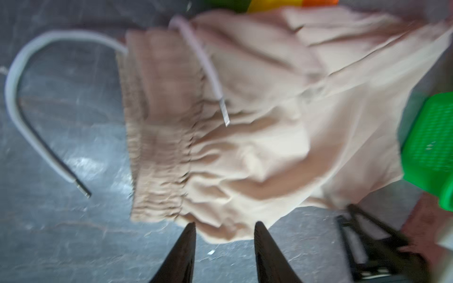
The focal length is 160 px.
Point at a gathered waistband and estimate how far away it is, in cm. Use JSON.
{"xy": [157, 146], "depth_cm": 13.0}
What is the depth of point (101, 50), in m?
0.129
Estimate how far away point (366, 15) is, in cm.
19.8
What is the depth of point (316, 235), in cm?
34.4
